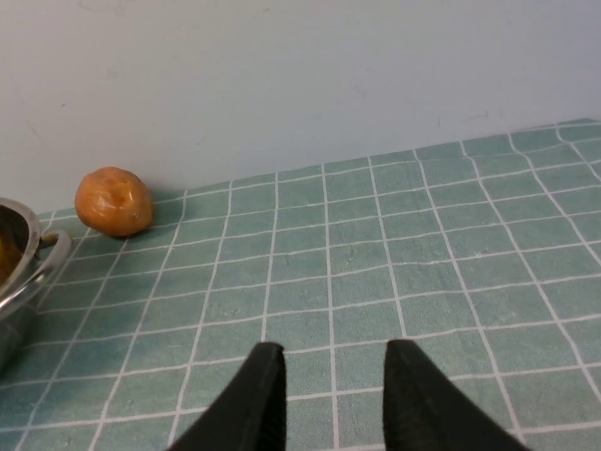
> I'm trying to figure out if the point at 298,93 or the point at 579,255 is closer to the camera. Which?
the point at 579,255
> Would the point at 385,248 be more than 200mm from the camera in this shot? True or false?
true
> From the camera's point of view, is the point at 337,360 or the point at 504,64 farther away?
the point at 504,64
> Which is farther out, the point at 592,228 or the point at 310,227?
the point at 310,227
